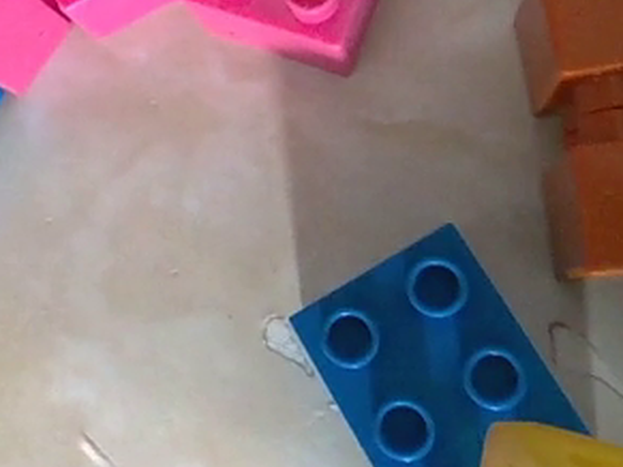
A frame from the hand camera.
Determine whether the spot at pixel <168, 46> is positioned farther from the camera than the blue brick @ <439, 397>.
Yes
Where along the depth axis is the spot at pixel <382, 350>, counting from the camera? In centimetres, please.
I'd say 14.2 cm.
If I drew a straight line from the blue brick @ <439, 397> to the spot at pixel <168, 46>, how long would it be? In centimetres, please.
Just about 8.7 cm.
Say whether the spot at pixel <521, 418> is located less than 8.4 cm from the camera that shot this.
No
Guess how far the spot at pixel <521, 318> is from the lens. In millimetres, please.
Depth: 159 mm.
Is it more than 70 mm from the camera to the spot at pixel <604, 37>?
Yes
